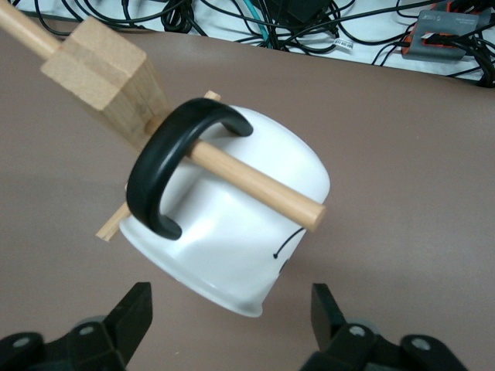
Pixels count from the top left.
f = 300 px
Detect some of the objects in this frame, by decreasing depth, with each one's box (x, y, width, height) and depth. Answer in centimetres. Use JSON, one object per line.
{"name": "gray electronic device", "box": [401, 10, 79, 51], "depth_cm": 45.9}
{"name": "white mug", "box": [120, 107, 210, 210], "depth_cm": 13.7}

